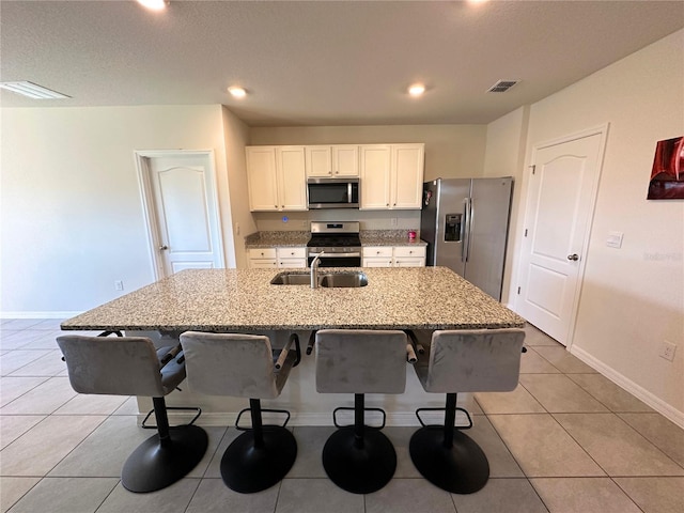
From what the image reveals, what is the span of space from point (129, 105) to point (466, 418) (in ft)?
14.3

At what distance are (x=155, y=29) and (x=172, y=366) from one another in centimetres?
204

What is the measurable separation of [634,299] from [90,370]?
11.4 feet

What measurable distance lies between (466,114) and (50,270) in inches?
222

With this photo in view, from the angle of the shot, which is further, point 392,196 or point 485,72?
point 392,196

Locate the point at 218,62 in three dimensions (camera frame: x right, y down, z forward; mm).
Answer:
(-944, -1484, 2086)

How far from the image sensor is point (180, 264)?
3512 millimetres

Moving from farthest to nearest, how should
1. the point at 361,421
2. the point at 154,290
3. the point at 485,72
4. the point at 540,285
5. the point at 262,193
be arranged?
the point at 262,193, the point at 540,285, the point at 485,72, the point at 154,290, the point at 361,421

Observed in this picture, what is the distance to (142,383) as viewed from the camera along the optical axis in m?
1.28

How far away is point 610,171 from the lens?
2.23 m

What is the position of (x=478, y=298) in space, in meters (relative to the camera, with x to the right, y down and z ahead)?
(0.80, 0.25, 1.61)

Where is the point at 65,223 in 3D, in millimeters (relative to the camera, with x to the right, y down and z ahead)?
(-3379, -399, 3336)

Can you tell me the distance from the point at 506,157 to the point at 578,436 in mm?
3106

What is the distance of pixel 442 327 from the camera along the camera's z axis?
51.8 inches

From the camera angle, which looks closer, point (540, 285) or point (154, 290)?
point (154, 290)

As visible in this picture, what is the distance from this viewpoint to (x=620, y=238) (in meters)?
2.15

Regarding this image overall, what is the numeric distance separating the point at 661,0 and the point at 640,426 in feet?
8.31

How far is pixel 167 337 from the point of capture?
66.8 inches

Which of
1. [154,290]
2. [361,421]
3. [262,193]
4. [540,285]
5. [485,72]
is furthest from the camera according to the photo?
[262,193]

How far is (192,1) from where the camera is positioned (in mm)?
1456

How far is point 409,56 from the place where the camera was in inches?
79.3

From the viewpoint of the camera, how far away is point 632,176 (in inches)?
81.4

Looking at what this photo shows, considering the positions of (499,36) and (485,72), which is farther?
(485,72)
